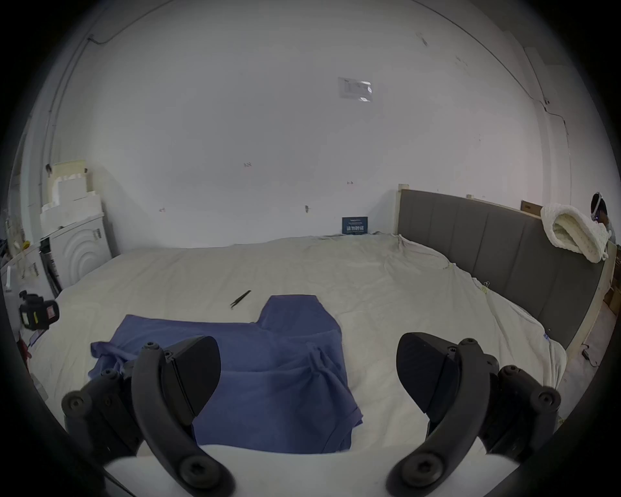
depth from camera for the spot at pixel (x=429, y=262)
Report lengths in cm. Round it. Just the number.
66
how far is it the spot at pixel (x=429, y=262) to the spot at pixel (x=274, y=120)
Report lengths in cm. Round it. Just the number.
109
How much distance separates the camera from the spot at pixel (x=350, y=326) (cm)? Round it. Just the number.
41
What's the camera depth reading for the spot at pixel (x=188, y=301) (cm)? Round it. Just the number.
49
What's the front-to-back distance from the spot at pixel (x=168, y=353) to the spot at pixel (x=274, y=120), relative to the camera (cm)? Round it. Just the number.
83
Where along the depth axis is the spot at pixel (x=187, y=313), counting from the camera (cm)? Round it. Just the number.
44
